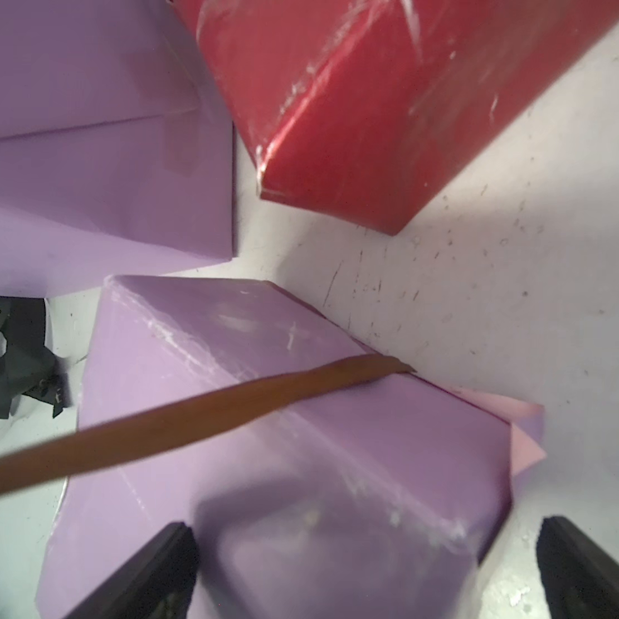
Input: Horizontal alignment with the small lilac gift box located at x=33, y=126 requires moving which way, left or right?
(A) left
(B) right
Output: (A)
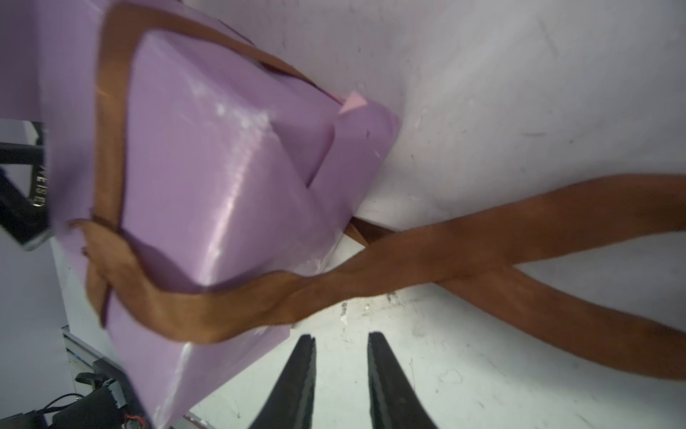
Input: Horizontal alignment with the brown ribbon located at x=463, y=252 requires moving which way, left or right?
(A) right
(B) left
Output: (A)
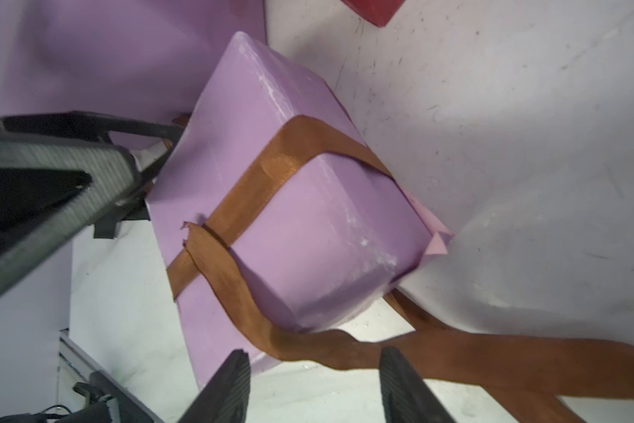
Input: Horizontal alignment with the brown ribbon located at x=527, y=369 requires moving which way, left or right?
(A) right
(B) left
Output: (A)
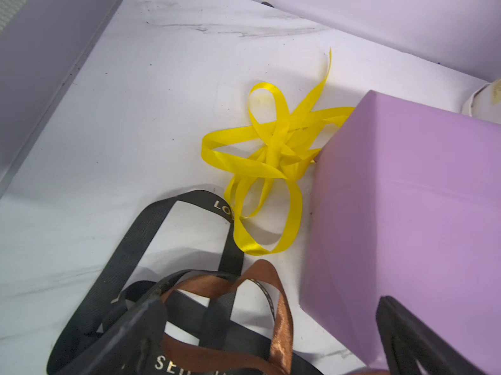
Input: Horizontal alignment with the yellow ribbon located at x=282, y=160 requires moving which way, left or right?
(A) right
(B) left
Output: (A)
